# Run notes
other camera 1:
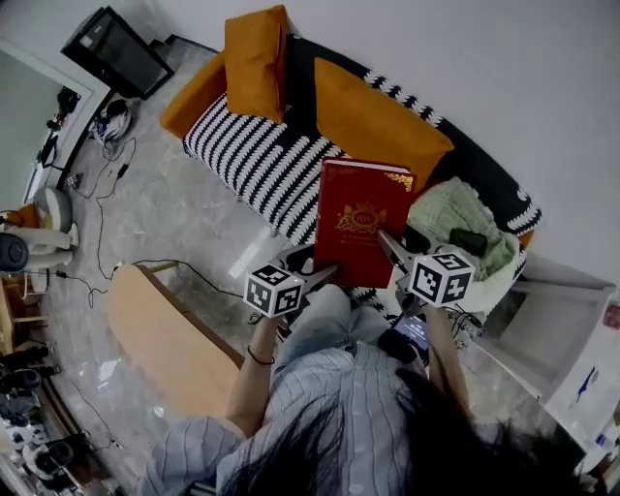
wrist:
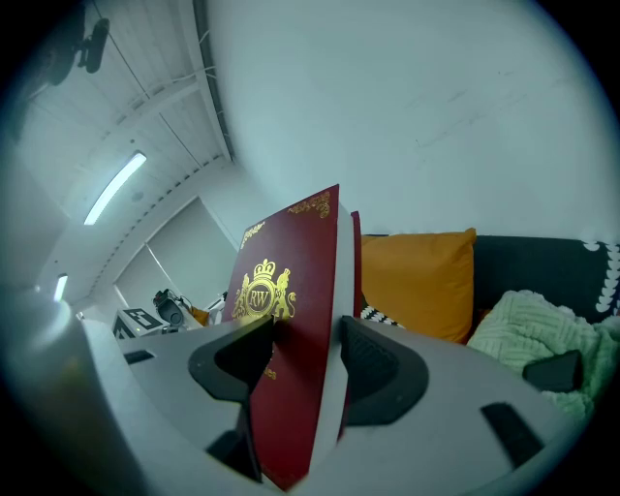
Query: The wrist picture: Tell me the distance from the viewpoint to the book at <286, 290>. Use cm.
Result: 10.2 cm
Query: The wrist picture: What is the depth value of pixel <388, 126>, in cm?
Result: 31.0 cm
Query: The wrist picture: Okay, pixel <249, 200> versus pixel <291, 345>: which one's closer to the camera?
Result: Pixel <291, 345>
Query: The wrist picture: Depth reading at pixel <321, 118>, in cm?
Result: 47.4 cm
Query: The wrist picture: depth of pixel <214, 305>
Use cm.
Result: 283.3 cm
